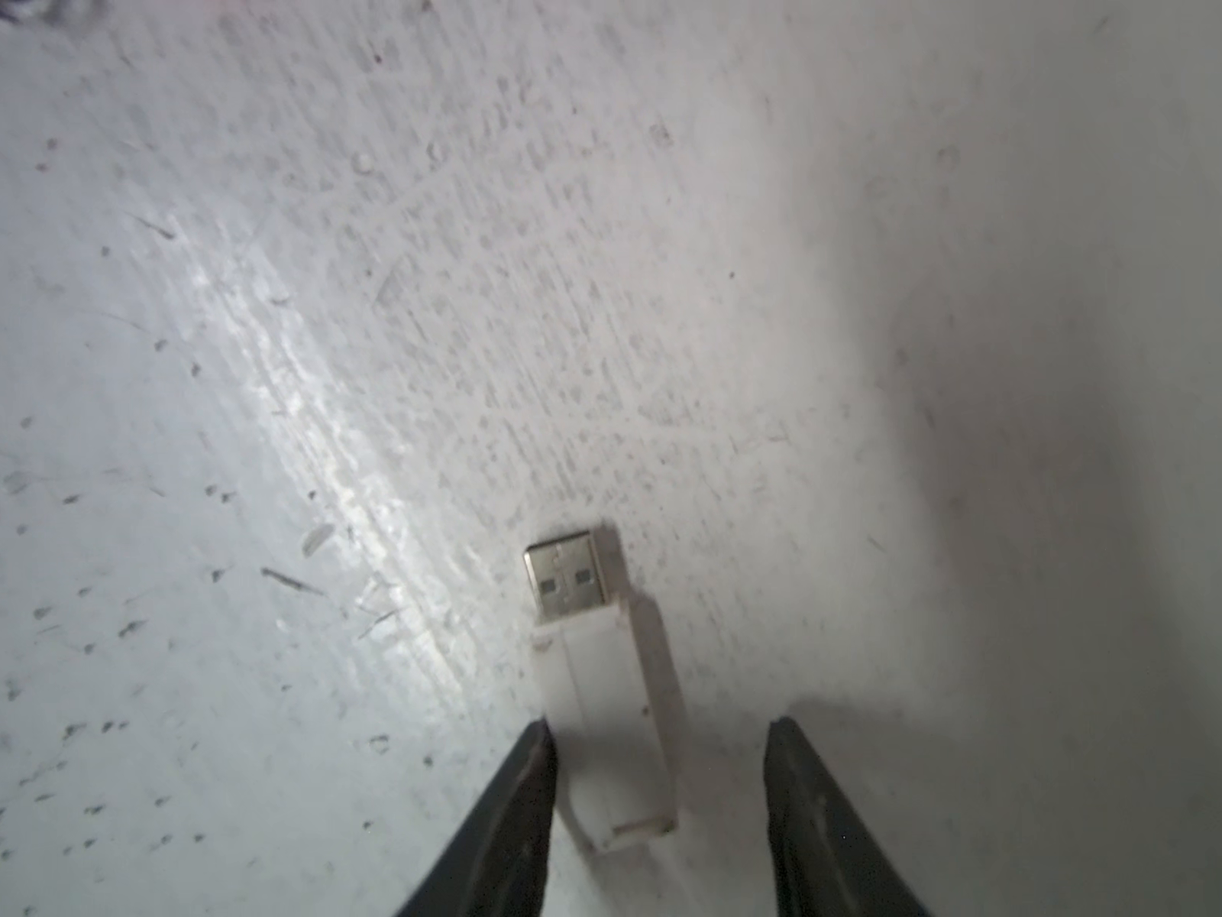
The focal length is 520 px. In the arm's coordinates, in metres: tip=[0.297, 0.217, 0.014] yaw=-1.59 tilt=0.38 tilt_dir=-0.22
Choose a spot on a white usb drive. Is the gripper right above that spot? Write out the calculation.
White usb drive: at (609, 715)
Where the gripper would land: (665, 748)
Gap right in the image ≈ -0.011 m
Gap up in the image ≈ 0.007 m
Image right, in the arm's axes = (cos(yaw), sin(yaw)) = (cos(-1.59), sin(-1.59)) = (-0.019, -1.000)
Image up, in the arm's axes = (-sin(yaw), cos(yaw)) = (1.000, -0.019)
Move = gap right × image right + gap up × image up = -0.011 × (-0.019, -1.000) + 0.007 × (1.000, -0.019) = (0.007, 0.011) m
Goal = tip + move = (0.297, 0.217) + (0.007, 0.011) = (0.304, 0.228) m
Length of the move = √(0.007² + 0.011²) = 0.013 m
Lined up (within 0.02 m)? 0.013 < 0.02, so yes
